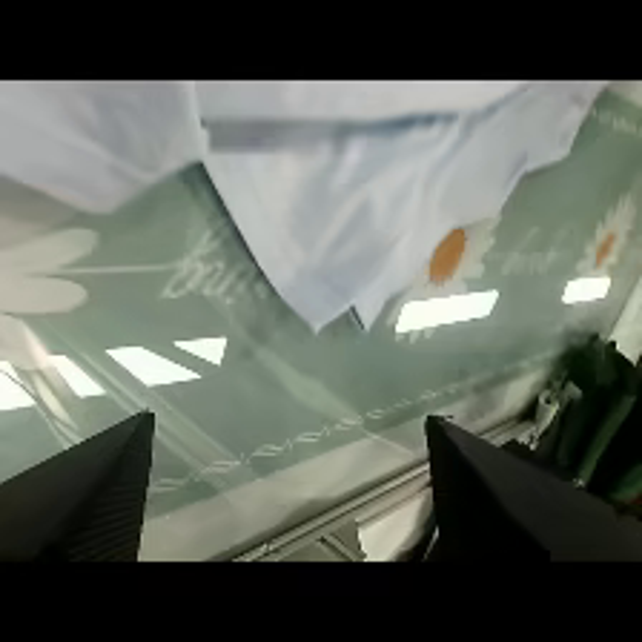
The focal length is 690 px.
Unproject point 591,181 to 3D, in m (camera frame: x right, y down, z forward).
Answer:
(0.240, -0.124, 0.564)

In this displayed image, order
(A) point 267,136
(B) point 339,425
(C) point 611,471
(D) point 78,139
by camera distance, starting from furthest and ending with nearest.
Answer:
(C) point 611,471 > (B) point 339,425 > (A) point 267,136 > (D) point 78,139

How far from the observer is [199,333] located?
297 millimetres

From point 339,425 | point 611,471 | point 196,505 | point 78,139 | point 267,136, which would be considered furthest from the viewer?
point 611,471

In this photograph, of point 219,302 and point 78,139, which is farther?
point 219,302

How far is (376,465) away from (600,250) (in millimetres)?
336

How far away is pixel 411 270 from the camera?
1.343 ft

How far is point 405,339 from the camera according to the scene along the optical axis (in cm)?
44.2

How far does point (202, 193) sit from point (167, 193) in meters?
0.016

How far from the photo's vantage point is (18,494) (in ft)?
0.264

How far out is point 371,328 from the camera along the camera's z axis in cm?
40.3

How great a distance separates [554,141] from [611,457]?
44.2cm

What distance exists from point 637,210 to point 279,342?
510mm

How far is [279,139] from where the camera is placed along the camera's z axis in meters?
0.283

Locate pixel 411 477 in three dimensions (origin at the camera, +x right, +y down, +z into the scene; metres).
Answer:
(0.090, 0.116, 0.550)

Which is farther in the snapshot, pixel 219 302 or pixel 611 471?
pixel 611 471

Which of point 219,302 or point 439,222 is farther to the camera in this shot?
point 439,222

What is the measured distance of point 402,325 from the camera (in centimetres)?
43.0

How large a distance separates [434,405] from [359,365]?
0.137m

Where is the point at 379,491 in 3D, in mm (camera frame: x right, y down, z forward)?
(60, 119, 515)

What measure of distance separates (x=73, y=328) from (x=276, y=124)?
4.48 inches

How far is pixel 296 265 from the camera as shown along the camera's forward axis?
1.069ft

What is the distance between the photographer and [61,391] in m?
0.255
